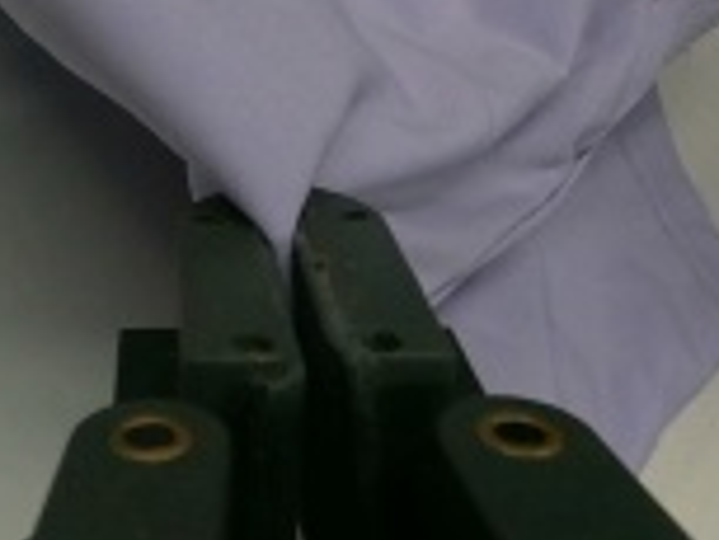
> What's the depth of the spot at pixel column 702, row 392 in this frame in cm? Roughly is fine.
27 cm
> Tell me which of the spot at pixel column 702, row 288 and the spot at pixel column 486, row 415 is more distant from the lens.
the spot at pixel column 702, row 288
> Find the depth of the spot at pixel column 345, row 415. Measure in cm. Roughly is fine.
8 cm
